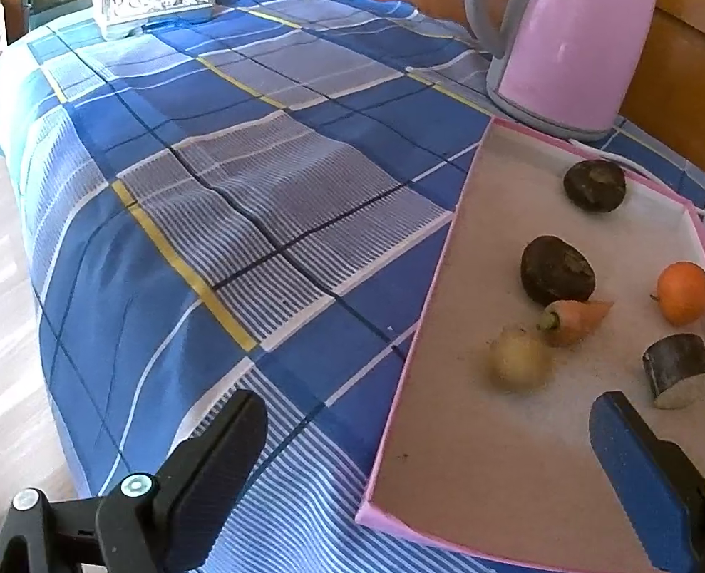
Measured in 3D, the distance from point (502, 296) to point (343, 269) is 8.6 centimetres.
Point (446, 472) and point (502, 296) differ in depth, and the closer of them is point (446, 472).
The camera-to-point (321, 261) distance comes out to 22.8 centimetres.
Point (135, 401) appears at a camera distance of 19.2 centimetres.
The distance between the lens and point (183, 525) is 6.8 centimetres.
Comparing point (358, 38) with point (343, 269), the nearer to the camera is point (343, 269).
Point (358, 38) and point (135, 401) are 48.7 centimetres apart.
